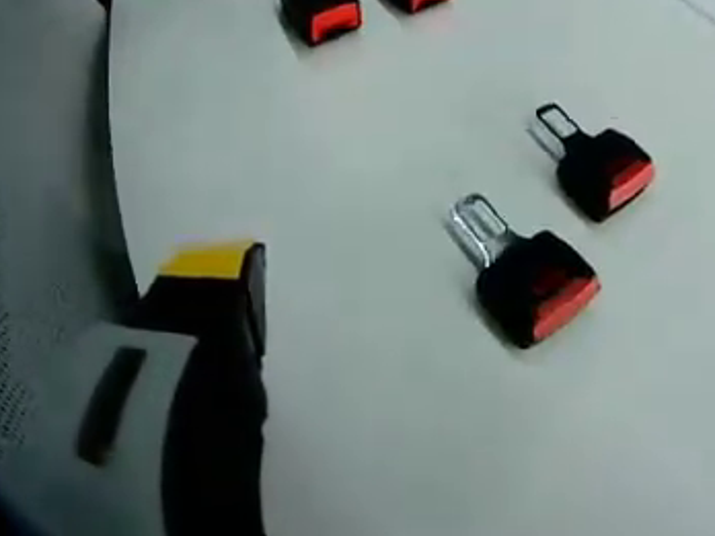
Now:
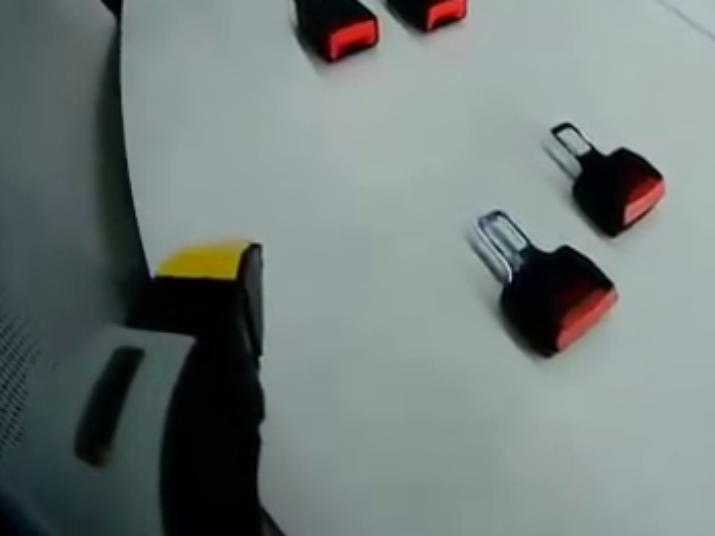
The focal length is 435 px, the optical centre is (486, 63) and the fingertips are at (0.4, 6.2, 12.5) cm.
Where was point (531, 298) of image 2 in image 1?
[508, 287]
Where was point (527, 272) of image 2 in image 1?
[504, 258]
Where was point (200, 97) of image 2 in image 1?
[185, 82]
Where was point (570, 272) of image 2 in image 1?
[550, 259]
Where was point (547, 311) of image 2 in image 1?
[525, 300]
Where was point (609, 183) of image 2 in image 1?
[594, 166]
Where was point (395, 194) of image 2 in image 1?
[373, 177]
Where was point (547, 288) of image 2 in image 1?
[526, 276]
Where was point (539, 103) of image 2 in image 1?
[525, 84]
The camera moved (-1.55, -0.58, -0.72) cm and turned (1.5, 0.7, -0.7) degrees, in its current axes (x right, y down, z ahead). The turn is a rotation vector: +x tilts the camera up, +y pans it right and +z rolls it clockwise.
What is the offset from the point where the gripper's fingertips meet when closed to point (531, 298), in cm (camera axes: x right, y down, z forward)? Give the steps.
Same point in image 1: (508, 287)
Lens distortion: too large to triangulate
Estimated depth ≈ 19.1 cm
Right of the camera ≈ 2.2 cm
Down from the camera ≈ 11.6 cm
Offset = (right, down, depth) − fingertips = (2.2, 11.6, 19.1) − (0.4, 6.2, 12.5) = (1.8, 5.4, 6.6) cm
Would closing now pinch that exact spot? no
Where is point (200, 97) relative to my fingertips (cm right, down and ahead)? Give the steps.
Same point in image 1: (185, 82)
Lens distortion: too large to triangulate
Estimated depth ≈ 27.4 cm
Right of the camera ≈ -21.5 cm
Down from the camera ≈ 2.6 cm
Offset = (right, down, depth) − fingertips = (-21.5, 2.6, 27.4) − (0.4, 6.2, 12.5) = (-21.9, -3.6, 14.9) cm
Would closing now pinch that exact spot? no
